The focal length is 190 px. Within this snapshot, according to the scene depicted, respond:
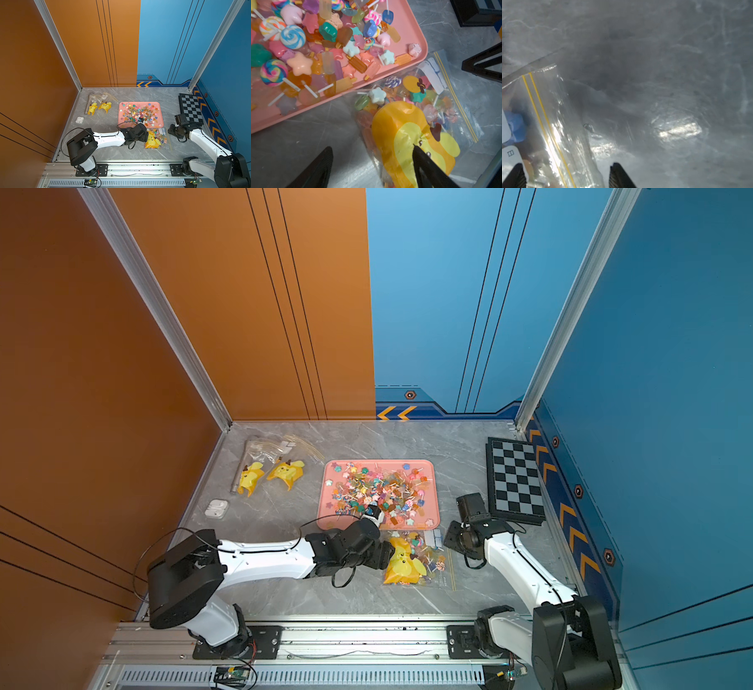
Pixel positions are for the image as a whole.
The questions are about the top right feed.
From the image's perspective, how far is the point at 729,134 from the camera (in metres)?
0.138

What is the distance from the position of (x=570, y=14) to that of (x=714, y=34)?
0.274 feet

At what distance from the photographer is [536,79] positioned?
121 mm

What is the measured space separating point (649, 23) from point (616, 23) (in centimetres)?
1.9

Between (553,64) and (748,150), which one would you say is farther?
(748,150)

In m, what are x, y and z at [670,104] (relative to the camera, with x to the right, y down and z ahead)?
(0.024, 0.005, 0.131)

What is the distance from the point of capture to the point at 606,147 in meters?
0.136

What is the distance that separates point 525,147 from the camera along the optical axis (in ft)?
0.443

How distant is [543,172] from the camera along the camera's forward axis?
14.0 cm

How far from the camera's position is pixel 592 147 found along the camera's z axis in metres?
0.136

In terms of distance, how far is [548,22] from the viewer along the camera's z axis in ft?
0.367

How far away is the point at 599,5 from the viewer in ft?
0.369

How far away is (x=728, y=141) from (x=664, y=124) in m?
0.035

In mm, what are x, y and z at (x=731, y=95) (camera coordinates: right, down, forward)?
(55, -1, 132)

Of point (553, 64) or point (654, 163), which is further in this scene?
point (654, 163)

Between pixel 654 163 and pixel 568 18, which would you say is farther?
pixel 654 163
